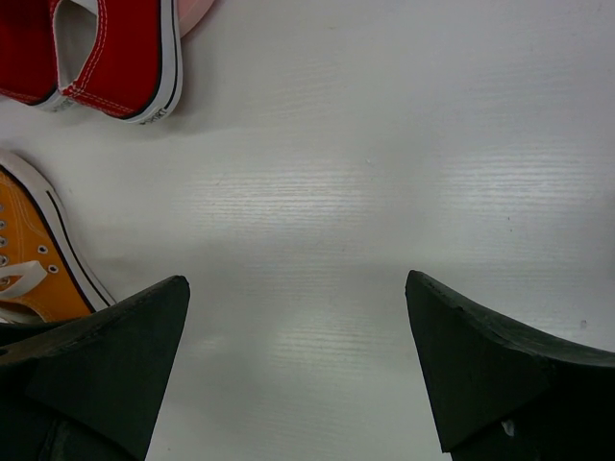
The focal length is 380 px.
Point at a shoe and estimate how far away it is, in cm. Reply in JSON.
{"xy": [118, 52], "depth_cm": 23.7}
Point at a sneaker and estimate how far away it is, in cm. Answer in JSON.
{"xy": [26, 43], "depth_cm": 26.7}
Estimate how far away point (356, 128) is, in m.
0.28
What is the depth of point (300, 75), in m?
0.29
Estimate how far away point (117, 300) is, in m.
0.34
